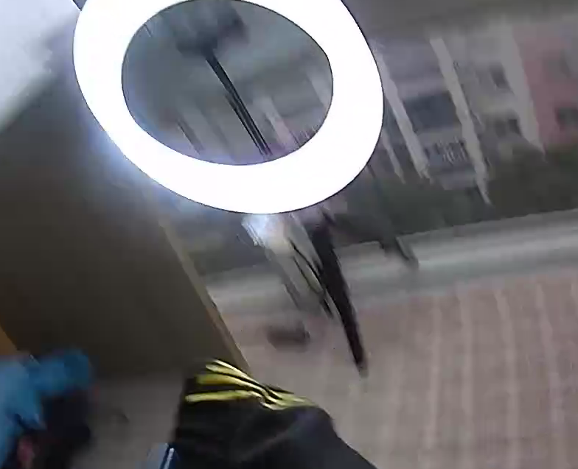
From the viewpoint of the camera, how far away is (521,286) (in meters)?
0.522

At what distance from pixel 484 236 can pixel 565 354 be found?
194 mm

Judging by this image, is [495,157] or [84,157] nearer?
[84,157]

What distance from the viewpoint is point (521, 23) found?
390mm

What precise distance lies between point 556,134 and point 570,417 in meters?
0.313

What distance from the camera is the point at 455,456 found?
38.4cm

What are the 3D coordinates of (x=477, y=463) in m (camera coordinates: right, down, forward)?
(0.187, 0.206, 0.366)

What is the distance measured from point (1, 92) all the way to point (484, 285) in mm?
677

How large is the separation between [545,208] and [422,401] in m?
0.294

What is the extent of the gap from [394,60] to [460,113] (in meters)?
0.095

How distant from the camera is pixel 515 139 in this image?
0.483m

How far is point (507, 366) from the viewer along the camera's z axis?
44.2 centimetres

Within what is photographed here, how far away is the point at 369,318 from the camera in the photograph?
60.2 centimetres

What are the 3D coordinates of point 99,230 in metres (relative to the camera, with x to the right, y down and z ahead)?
(-0.176, -0.009, 0.403)

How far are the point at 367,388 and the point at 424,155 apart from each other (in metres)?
0.290

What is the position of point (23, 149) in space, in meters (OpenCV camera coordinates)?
(-0.252, -0.096, 0.385)

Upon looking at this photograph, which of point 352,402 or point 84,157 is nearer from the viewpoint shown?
point 84,157

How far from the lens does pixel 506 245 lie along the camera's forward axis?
533 mm

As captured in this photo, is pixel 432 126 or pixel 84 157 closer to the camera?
pixel 84 157

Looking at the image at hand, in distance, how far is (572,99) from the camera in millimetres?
430

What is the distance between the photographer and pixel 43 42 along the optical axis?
44.7 cm
